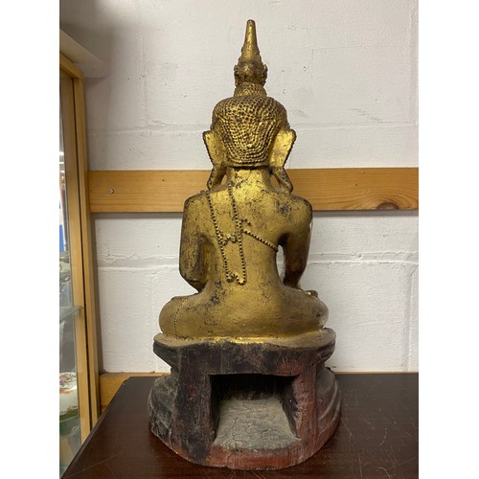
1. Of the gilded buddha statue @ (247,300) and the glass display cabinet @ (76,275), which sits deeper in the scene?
The glass display cabinet
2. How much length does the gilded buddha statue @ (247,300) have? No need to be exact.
630 millimetres
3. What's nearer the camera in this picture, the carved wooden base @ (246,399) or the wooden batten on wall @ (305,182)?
The carved wooden base
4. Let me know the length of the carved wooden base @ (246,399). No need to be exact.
265 millimetres
